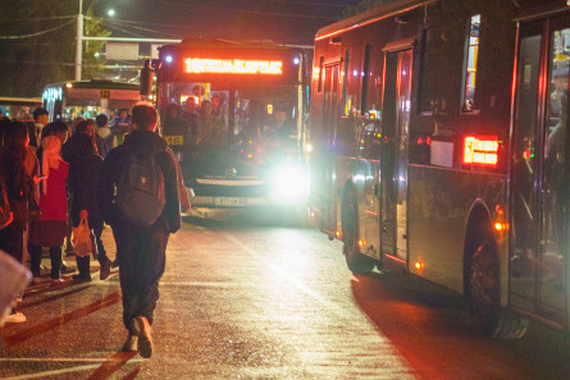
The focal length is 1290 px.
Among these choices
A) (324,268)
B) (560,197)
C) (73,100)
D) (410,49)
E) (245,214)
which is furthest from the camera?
(73,100)

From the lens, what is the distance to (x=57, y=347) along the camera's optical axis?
10029mm

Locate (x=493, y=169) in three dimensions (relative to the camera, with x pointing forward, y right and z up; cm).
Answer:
(1041, 168, 16)

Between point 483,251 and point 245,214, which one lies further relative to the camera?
point 245,214

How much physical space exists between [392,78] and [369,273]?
9.51 ft

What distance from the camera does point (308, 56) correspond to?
24.7 meters

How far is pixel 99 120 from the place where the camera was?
2096cm

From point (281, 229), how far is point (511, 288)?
13035 millimetres

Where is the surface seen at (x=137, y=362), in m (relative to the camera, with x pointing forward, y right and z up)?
(9.45, -1.09, -1.27)

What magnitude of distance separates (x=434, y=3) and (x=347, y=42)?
13.7ft

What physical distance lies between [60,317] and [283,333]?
2.14 metres

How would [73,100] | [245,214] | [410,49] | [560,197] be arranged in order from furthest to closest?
[73,100] > [245,214] > [410,49] > [560,197]

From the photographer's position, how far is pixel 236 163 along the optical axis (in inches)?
951

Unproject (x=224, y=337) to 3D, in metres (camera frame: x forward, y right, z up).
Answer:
(10.58, -0.50, -1.21)

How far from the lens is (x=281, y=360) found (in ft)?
31.6

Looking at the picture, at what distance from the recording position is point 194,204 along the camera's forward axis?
80.6 ft

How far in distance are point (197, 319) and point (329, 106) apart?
6628 millimetres

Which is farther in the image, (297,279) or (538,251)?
(297,279)

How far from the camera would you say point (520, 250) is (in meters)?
9.77

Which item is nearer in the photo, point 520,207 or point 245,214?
point 520,207

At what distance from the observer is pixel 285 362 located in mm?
9522

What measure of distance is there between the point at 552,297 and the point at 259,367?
215 cm

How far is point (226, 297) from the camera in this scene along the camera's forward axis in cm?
1306
